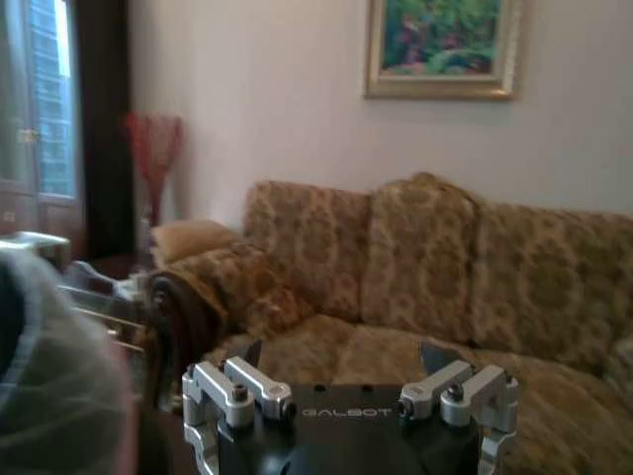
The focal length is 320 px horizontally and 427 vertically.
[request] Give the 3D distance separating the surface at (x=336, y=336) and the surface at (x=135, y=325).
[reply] Just about 97.6 centimeters.
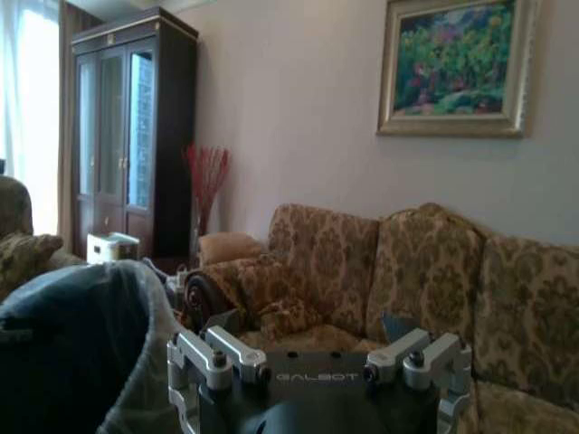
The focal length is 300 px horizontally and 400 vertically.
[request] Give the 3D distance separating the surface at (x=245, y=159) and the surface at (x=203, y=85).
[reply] Just about 77.1 centimeters.
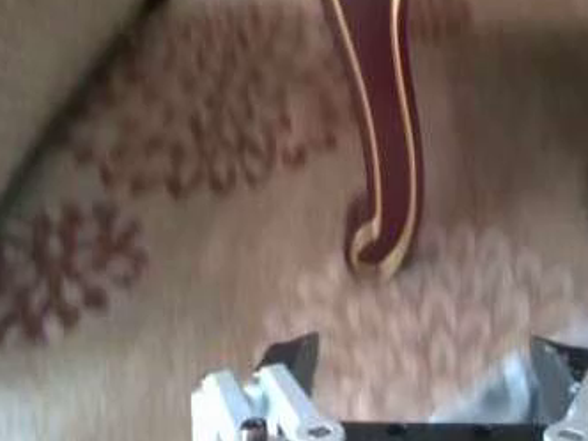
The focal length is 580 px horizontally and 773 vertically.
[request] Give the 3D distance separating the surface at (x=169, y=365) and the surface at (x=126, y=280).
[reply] Just about 13.6 centimeters.
